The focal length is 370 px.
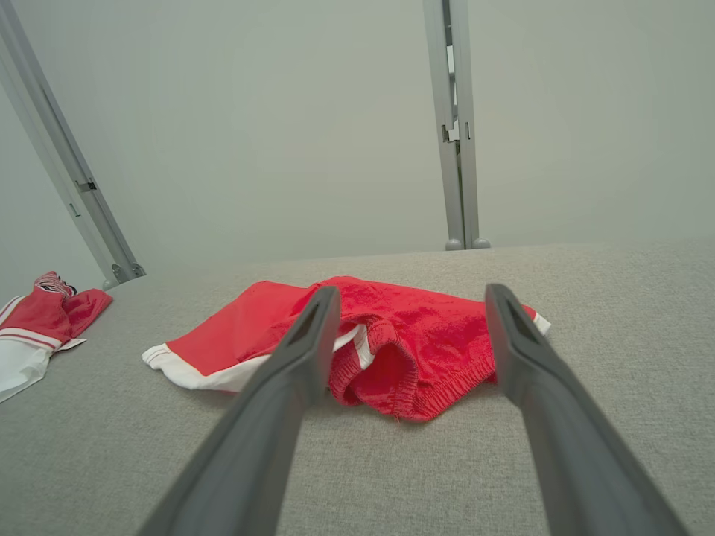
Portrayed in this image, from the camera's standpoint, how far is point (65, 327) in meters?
0.502

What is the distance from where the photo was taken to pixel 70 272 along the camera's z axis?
3.192 ft

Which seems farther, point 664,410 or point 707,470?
point 664,410

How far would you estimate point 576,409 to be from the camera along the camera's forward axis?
6.4 cm

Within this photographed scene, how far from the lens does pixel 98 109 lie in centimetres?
97.5

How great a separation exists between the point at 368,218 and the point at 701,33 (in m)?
0.715

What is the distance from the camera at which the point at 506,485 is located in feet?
0.697

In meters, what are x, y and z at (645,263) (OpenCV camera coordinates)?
(0.327, -0.005, 0.382)

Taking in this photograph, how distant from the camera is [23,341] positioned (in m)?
0.462

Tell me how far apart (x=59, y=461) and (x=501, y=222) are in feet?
2.577

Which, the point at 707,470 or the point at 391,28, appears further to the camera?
the point at 391,28

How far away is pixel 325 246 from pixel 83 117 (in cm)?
70.1

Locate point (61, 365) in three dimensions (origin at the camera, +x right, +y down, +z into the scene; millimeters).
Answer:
(-339, 112, 453)

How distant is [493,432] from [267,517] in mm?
221

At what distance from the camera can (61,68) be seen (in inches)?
37.45

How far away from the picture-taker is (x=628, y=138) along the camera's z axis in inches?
25.28

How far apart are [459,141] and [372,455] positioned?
66.9 centimetres

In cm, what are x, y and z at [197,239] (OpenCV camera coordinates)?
(-43.9, -7.9, 107.8)

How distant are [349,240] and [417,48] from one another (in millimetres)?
451

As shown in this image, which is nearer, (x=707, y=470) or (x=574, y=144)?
(x=707, y=470)

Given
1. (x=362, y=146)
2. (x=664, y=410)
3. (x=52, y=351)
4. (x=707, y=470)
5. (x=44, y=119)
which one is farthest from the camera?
(x=44, y=119)

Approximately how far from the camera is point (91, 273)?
3.366ft

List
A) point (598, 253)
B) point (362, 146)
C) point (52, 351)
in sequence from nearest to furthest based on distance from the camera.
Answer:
point (598, 253)
point (52, 351)
point (362, 146)
